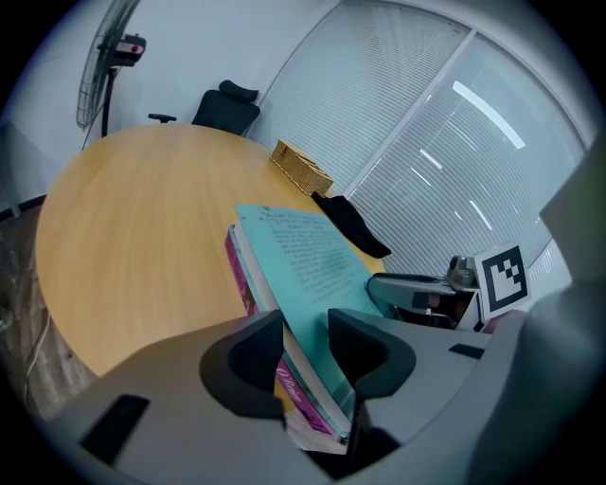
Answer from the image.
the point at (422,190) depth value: 56 cm
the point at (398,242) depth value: 68 cm
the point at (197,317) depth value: 11 cm
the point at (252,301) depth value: 13 cm
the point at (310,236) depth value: 15 cm
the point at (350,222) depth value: 48 cm
